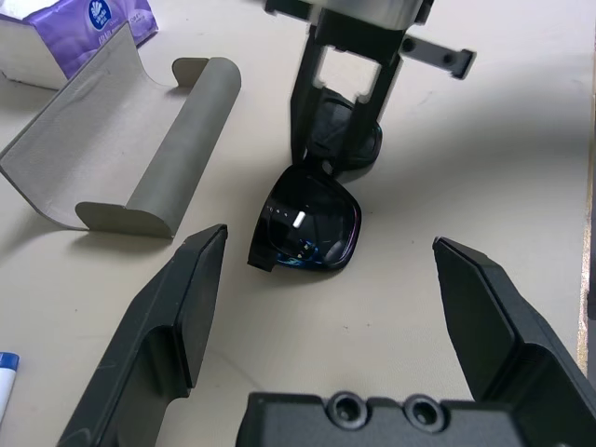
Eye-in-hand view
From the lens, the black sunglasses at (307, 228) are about 20 cm away.
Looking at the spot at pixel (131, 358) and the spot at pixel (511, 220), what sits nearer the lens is the spot at pixel (131, 358).
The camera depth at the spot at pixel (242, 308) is 19 cm.
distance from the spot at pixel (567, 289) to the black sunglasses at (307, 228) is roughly 13 cm
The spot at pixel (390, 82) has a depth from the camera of 21 cm.
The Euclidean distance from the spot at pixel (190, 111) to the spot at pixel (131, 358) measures 21 cm.
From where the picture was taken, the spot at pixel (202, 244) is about 11 cm away.
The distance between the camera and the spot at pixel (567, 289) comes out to 18 cm.
